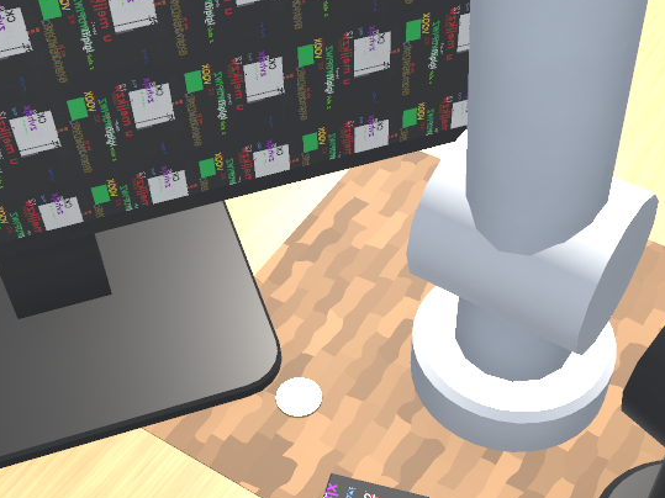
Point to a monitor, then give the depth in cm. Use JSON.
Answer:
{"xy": [62, 148], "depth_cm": 49.4}

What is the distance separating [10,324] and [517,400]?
28.7cm

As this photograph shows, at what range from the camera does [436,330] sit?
537 millimetres

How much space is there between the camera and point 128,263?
0.608 meters

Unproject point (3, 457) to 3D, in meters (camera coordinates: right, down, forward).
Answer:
(-0.170, 0.108, 0.520)

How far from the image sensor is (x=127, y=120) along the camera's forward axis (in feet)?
1.624

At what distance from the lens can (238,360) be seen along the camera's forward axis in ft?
1.830

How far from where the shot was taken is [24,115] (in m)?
0.473

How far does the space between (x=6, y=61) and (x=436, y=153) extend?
31.7 centimetres

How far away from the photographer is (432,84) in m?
0.545

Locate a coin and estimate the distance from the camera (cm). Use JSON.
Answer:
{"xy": [299, 397], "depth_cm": 55.0}

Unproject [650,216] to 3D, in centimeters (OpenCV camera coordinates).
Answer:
(14.5, -1.5, 47.0)

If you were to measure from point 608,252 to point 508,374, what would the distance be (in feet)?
0.348

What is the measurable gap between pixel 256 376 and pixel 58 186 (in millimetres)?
145

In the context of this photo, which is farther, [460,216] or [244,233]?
[244,233]

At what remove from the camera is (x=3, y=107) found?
46.7 cm

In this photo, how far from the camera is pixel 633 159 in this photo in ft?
2.211
